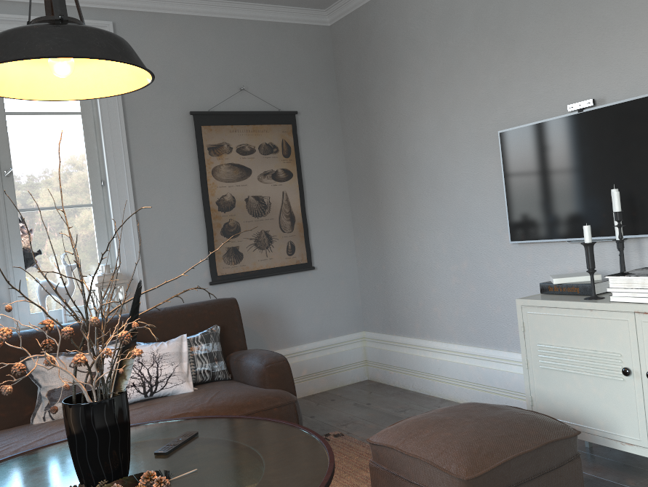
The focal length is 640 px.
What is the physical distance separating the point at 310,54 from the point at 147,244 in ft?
6.01

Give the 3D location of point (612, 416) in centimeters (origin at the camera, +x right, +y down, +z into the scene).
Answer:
(111, 67, 247)

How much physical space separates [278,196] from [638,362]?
271 centimetres

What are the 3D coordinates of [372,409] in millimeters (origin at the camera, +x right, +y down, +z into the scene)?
(305, 1037, 4034)

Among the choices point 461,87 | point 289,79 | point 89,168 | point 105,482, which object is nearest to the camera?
point 105,482

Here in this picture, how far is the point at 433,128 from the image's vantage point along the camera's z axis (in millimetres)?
3940

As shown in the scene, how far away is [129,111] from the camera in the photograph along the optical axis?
13.2 ft

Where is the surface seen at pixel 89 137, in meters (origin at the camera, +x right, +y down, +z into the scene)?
(-1.43, -0.65, 3.95)

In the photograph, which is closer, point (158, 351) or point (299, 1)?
point (158, 351)

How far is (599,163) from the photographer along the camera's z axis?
2936 millimetres

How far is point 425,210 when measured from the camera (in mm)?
4100

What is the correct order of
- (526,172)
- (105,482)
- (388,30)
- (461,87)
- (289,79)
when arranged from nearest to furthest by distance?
(105,482) < (526,172) < (461,87) < (388,30) < (289,79)

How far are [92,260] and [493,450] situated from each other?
279cm

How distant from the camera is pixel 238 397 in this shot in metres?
3.01

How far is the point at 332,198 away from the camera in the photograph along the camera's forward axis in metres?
4.76

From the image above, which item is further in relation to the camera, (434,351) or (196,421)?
(434,351)

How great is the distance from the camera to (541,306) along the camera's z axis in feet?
8.89

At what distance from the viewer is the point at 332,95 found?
4797 mm

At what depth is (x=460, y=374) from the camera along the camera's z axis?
3.92 m

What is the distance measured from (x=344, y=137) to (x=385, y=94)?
0.59 m

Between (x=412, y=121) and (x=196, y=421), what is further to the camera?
(x=412, y=121)

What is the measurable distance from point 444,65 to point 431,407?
6.74ft

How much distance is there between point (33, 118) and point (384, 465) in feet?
9.45
